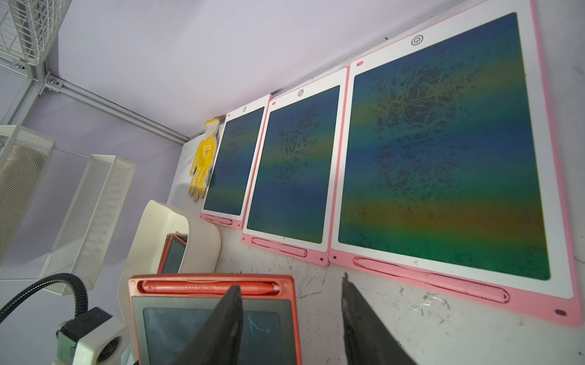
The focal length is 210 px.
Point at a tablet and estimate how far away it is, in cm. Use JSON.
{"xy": [240, 133], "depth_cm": 50.9}
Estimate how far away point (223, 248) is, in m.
0.427
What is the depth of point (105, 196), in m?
0.541
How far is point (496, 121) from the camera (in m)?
0.189
